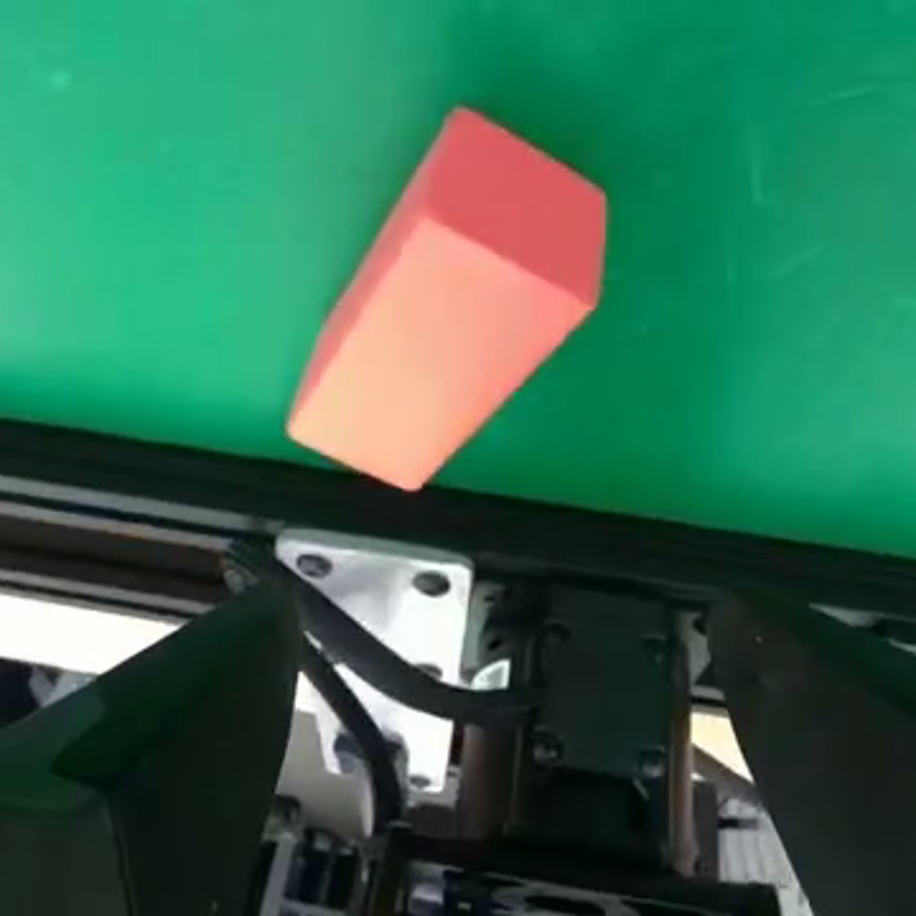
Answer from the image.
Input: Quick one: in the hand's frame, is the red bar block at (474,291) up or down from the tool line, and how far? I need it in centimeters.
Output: Up: 3.7 centimeters.
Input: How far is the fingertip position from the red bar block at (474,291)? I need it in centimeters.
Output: 5.2 centimeters.
